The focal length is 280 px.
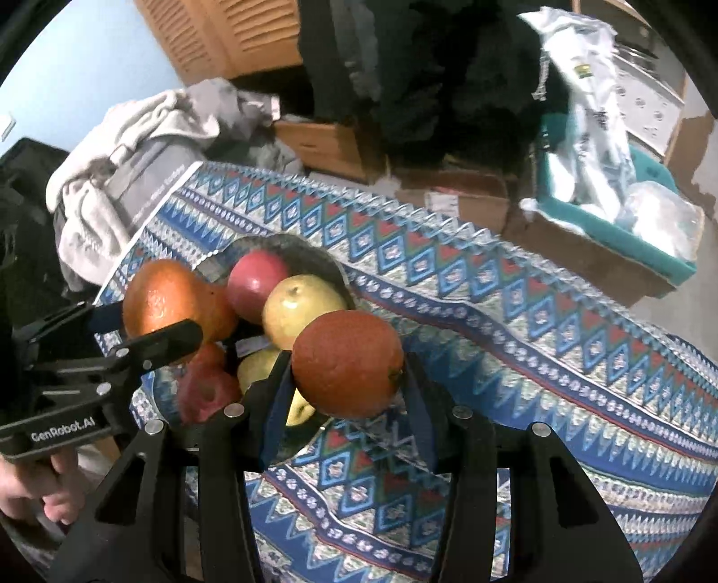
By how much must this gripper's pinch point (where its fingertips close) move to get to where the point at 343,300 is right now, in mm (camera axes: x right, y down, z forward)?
(-4, -28, 95)

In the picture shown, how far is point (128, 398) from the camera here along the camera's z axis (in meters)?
0.08

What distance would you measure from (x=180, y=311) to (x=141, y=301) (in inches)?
0.98

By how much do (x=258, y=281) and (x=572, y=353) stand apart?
30.1 centimetres

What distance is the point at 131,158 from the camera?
36.8cm

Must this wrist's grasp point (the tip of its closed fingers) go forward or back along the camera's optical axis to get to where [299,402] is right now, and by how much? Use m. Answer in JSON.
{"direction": "forward", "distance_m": 0.067}

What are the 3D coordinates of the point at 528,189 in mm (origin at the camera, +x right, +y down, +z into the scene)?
(304, -168, 370)

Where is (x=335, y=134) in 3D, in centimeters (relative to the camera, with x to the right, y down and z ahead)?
(-3.2, -43.4, 68.5)

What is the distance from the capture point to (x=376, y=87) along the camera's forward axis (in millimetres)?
388

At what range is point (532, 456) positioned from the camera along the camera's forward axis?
5.4 centimetres

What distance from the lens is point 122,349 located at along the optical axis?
9.3cm

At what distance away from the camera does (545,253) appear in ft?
1.23

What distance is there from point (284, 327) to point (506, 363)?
0.600 feet

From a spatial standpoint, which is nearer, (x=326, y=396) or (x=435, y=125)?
(x=326, y=396)

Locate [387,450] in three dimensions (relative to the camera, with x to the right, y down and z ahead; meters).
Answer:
(0.030, 0.120, 0.181)

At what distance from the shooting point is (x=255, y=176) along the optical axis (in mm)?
383

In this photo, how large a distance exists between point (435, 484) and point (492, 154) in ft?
2.21

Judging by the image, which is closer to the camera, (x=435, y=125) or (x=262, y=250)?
(x=262, y=250)

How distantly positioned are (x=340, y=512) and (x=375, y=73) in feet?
1.89

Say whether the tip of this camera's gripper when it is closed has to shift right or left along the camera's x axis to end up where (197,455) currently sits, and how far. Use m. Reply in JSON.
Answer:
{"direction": "left", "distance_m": 0.046}

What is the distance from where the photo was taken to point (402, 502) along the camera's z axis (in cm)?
16.4

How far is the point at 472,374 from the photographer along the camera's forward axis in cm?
19.6

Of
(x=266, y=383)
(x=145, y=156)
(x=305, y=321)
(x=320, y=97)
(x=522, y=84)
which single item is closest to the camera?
(x=266, y=383)

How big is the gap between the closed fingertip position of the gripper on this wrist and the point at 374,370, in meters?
0.03

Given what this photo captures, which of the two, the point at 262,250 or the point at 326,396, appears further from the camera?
the point at 262,250

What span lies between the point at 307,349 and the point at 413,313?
16.3 cm

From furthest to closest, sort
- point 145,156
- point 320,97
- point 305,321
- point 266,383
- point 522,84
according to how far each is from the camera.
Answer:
point 320,97 → point 145,156 → point 522,84 → point 305,321 → point 266,383
